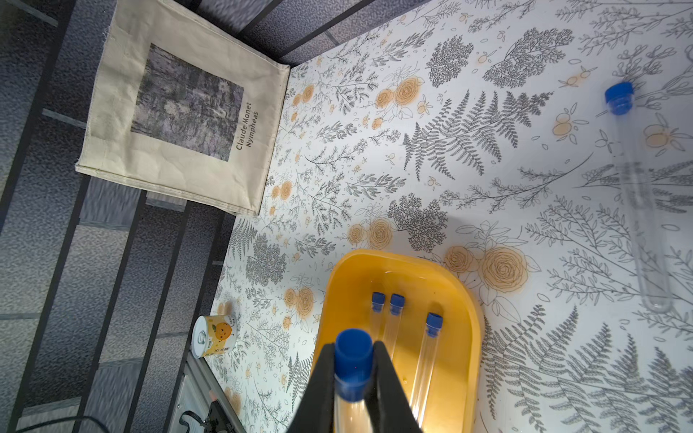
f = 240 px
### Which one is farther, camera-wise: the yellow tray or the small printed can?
the small printed can

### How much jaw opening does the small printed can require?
90mm

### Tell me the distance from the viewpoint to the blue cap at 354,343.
86mm

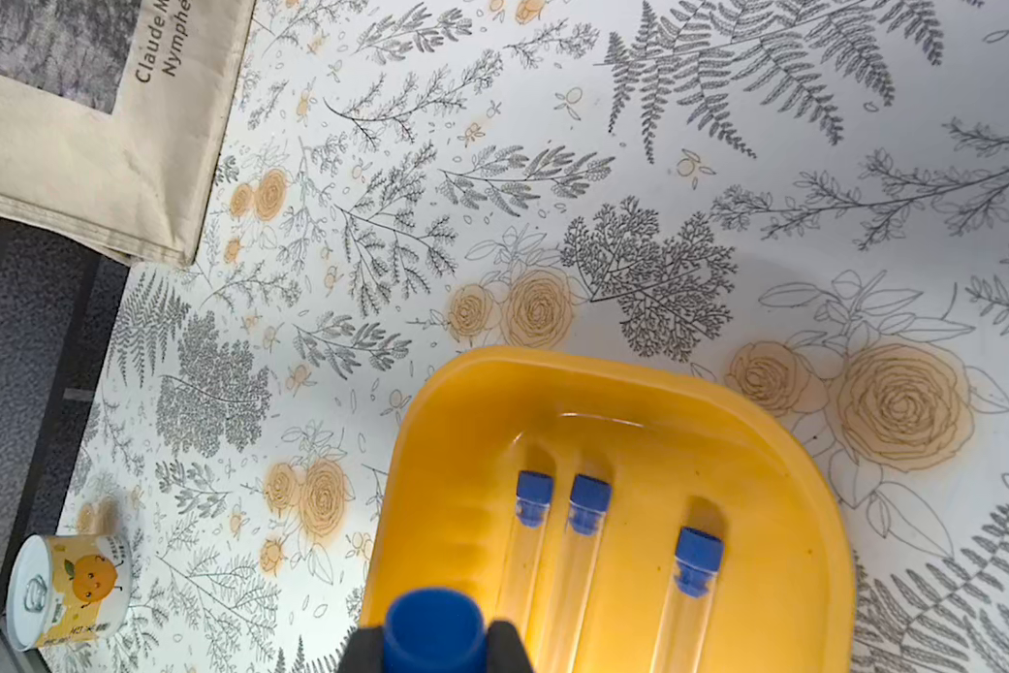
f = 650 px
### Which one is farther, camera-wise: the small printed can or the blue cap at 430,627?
the small printed can

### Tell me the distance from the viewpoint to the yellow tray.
249mm

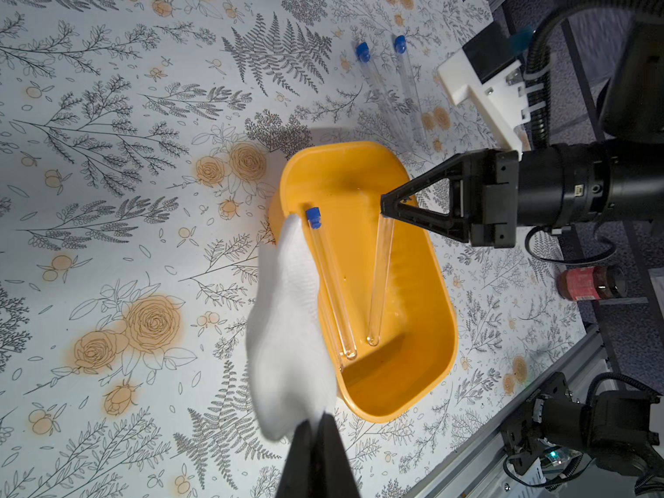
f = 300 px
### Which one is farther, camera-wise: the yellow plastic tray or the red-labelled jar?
the red-labelled jar

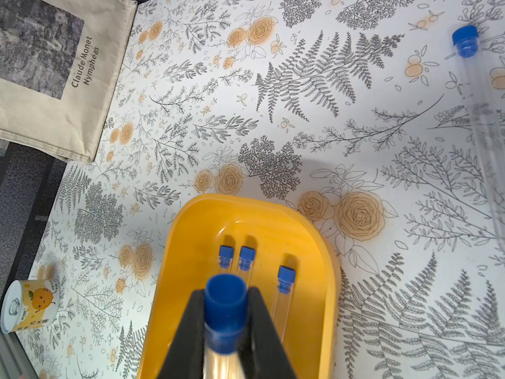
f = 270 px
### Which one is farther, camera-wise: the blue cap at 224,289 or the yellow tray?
the yellow tray

